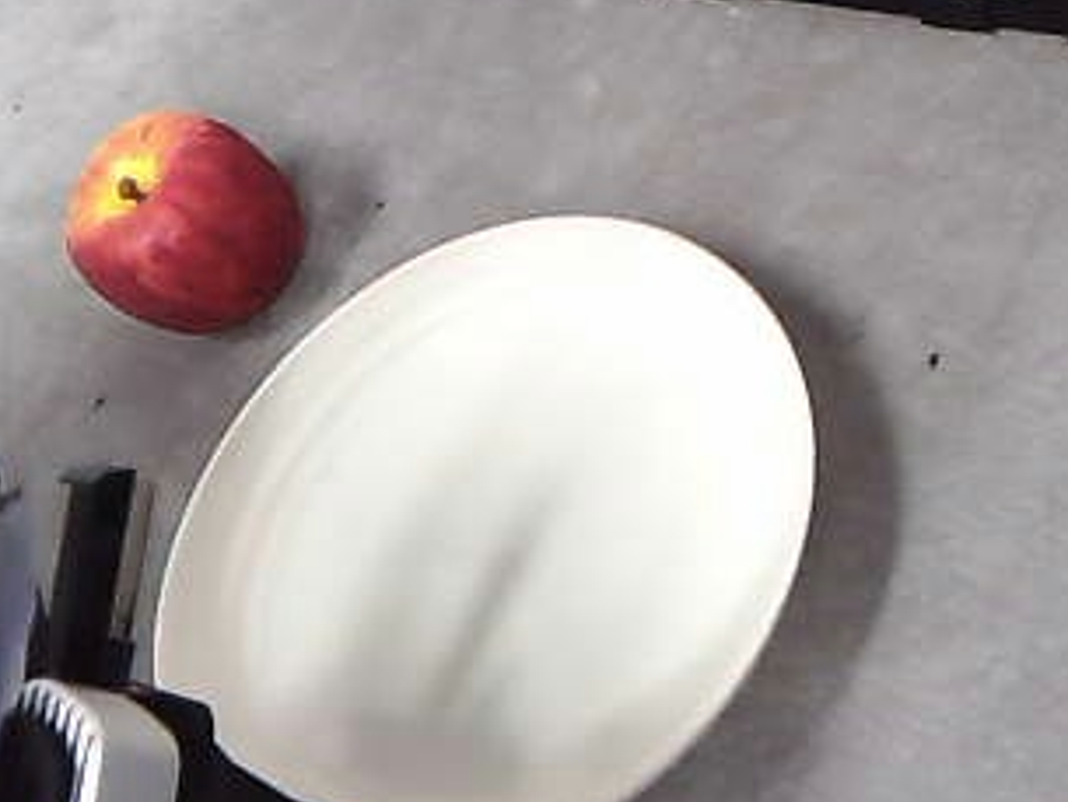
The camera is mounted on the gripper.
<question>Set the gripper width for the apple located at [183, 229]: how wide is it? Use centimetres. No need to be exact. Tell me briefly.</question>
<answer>The breadth of the apple located at [183, 229] is about 8 cm.</answer>
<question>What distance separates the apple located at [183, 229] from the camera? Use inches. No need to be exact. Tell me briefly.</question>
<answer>The z-distance from the camera to the apple located at [183, 229] is 20 in.</answer>
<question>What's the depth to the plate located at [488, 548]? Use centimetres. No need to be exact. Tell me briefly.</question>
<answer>The plate located at [488, 548] appears at a camera distance of 46 cm.</answer>
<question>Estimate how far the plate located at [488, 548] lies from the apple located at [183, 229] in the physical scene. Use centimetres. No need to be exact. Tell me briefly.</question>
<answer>The distance from the apple located at [183, 229] to the plate located at [488, 548] is 15 cm.</answer>
